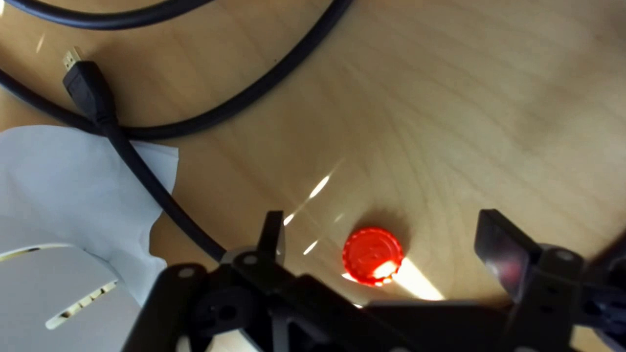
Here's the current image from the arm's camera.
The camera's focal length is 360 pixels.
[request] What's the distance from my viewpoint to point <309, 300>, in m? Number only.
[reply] 0.088
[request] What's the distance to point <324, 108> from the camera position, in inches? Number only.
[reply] 7.1
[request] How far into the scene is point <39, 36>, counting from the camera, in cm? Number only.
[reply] 19.0
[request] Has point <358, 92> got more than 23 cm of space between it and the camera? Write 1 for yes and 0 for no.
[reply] 0
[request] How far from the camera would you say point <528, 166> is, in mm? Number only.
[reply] 175
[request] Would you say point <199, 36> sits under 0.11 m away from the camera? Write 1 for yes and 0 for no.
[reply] 0
